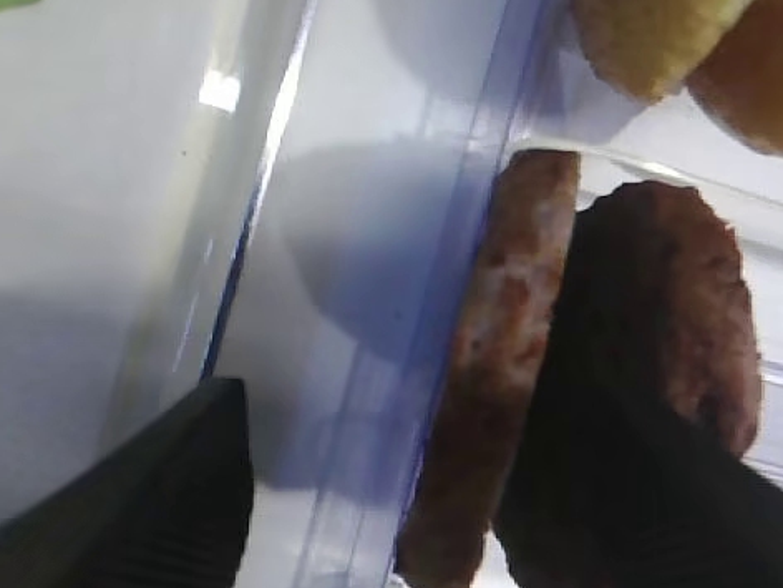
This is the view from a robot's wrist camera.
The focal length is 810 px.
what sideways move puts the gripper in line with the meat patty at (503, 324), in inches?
Right 0.4 inches
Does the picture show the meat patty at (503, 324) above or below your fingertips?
Above
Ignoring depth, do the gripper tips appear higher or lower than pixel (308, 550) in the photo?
Higher
